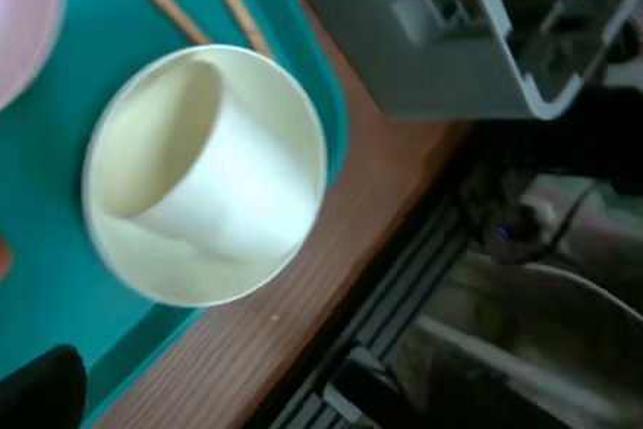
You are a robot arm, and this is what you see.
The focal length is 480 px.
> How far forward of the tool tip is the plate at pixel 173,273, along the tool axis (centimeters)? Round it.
approximately 12 centimeters
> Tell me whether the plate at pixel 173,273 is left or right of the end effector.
left
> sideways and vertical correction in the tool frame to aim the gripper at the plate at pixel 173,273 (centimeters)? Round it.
left by 4 centimeters / down by 6 centimeters
